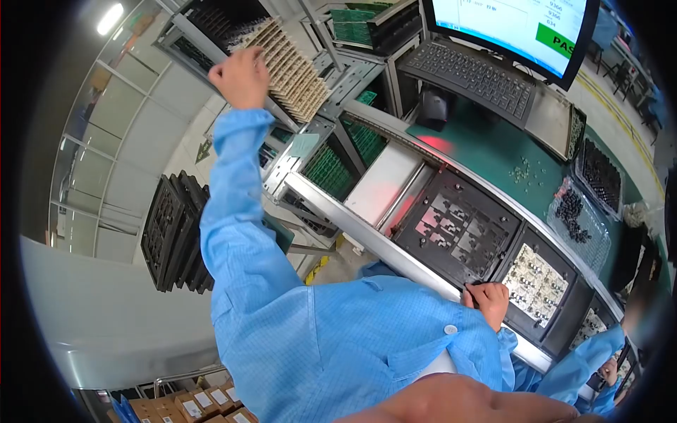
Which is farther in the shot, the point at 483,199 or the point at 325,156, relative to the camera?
the point at 325,156

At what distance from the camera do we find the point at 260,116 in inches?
12.61

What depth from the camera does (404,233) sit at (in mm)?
493

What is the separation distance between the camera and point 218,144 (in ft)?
1.08

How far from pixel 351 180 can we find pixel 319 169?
24.6 cm

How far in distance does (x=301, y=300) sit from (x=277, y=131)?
70.8 cm

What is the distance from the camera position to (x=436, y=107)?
1.392 feet

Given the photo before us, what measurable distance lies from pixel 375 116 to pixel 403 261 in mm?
406

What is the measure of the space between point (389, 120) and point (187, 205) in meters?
0.59

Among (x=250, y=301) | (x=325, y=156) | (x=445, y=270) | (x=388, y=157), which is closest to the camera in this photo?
(x=250, y=301)

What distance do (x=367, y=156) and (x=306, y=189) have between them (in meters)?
0.54

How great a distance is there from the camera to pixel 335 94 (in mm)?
697

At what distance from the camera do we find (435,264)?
1.507ft

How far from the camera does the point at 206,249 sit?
1.017 ft

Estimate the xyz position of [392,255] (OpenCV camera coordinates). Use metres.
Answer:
(0.093, 0.096, 0.483)

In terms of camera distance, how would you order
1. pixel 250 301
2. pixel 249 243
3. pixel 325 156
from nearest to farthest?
pixel 250 301, pixel 249 243, pixel 325 156

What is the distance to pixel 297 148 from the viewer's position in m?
0.69

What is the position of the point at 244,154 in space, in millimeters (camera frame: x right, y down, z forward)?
(-182, -100, 327)

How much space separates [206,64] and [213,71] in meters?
0.30

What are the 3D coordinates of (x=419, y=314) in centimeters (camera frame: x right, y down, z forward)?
(9.5, 14.2, 27.0)

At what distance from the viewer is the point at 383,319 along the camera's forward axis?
10.01 inches

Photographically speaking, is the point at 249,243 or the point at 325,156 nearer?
the point at 249,243

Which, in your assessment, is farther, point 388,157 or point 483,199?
point 388,157
